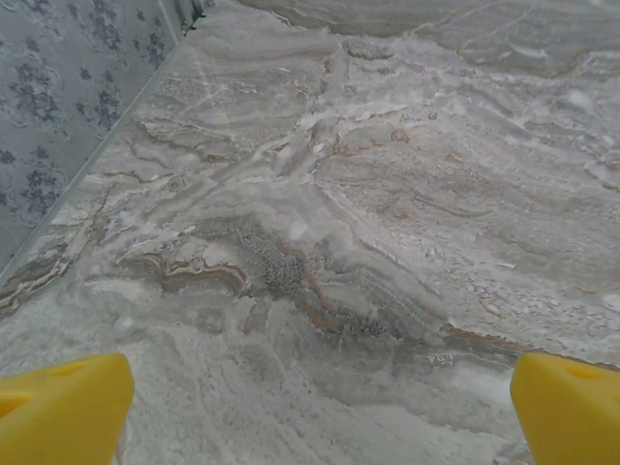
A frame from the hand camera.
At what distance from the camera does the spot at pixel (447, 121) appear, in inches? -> 11.3 in
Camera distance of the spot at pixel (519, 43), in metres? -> 0.338 m
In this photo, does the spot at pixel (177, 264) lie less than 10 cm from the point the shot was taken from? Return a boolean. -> false
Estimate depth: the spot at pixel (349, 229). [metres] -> 0.240 m
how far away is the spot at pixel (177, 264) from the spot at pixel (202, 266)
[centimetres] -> 1.7 cm
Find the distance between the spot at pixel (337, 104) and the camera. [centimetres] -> 31.4 cm
